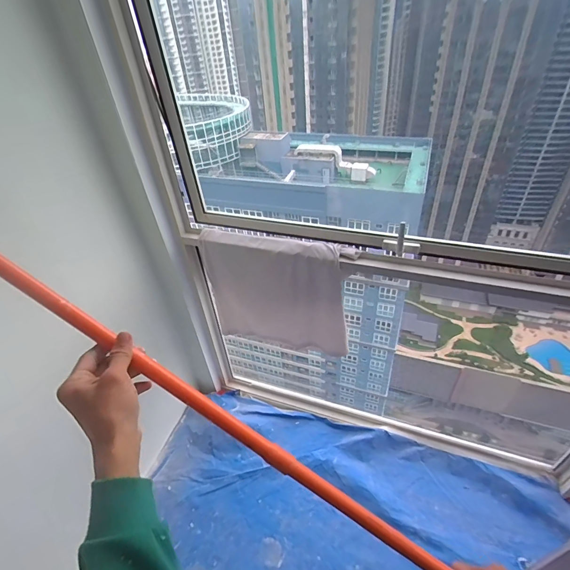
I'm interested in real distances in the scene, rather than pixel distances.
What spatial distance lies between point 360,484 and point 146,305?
1.09 metres

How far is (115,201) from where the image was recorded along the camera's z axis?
3.632ft

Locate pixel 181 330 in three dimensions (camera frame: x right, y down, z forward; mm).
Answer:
(-430, 190, 1435)

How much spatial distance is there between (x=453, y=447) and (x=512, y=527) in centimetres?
30.6

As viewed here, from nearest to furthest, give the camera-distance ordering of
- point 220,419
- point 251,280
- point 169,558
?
point 169,558, point 220,419, point 251,280

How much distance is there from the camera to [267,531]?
1.32 m

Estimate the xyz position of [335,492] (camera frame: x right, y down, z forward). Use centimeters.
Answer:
(6.3, 25.9, 43.4)

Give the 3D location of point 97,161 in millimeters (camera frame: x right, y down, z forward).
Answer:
(-555, -365, 1023)

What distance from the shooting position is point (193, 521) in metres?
1.34

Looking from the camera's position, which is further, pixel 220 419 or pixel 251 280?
pixel 251 280

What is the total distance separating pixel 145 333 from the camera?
1368 mm

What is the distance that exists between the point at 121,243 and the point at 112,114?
41.0 cm

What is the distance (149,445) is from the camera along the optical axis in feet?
5.03

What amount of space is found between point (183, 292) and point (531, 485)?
153.6 centimetres

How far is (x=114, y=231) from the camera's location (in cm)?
116.2

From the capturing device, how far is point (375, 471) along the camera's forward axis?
1.42 m

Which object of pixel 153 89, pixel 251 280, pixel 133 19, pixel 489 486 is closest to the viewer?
pixel 133 19

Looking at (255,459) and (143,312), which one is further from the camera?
(255,459)

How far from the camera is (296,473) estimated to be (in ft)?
1.40

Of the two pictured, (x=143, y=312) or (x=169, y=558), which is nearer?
(x=169, y=558)

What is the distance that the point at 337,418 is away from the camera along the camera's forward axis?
160.2 centimetres

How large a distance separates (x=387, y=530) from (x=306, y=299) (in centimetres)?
82.3

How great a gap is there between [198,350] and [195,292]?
311 mm
